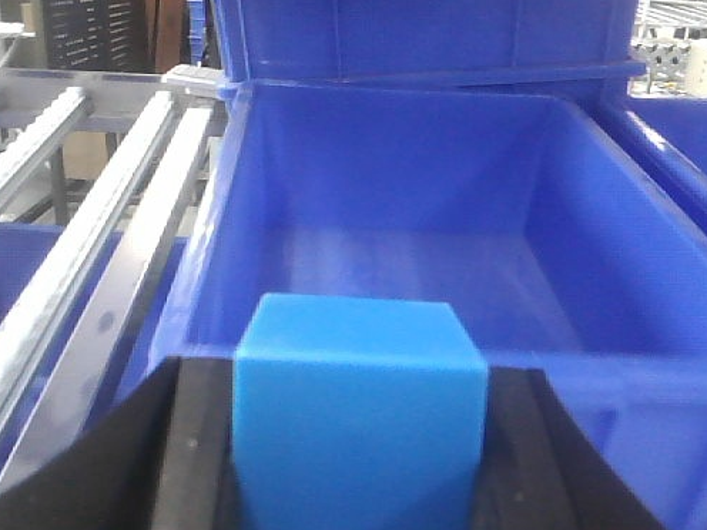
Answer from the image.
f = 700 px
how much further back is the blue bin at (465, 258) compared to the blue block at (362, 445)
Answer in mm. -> roughly 683 millimetres
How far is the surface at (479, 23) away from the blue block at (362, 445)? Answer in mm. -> roughly 715 millimetres
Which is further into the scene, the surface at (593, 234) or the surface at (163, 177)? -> the surface at (163, 177)
